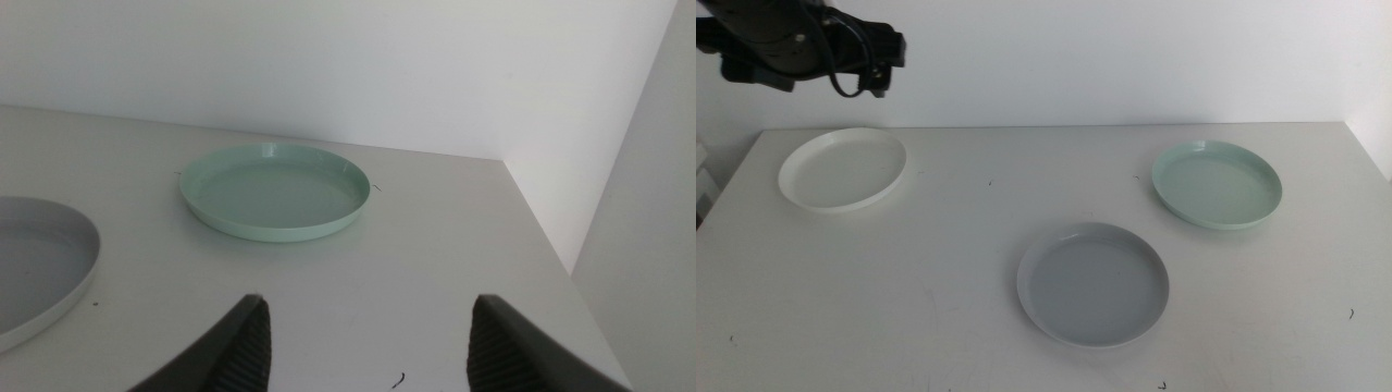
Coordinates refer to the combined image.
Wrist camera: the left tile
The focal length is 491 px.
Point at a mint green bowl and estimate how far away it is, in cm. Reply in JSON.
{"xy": [275, 193], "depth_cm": 49.7}
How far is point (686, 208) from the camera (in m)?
0.508
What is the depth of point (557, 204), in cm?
68.1
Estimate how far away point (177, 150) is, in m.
0.569
